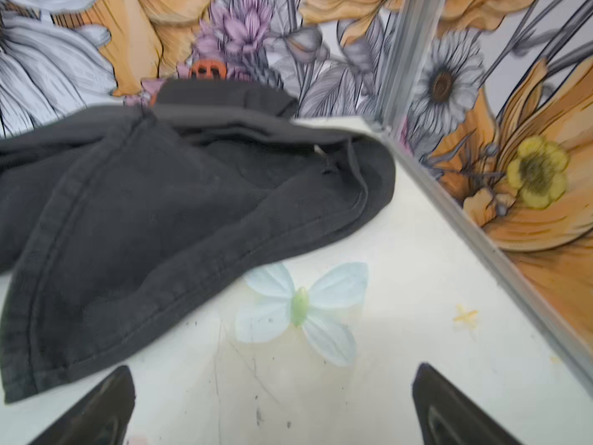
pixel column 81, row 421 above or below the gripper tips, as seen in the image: Below
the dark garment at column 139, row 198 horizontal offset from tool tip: Left: 3.9 inches
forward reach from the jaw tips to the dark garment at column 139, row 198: 5.4 inches
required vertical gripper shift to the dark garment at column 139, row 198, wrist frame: Up: 0.2 inches
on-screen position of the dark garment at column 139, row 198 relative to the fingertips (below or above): Above
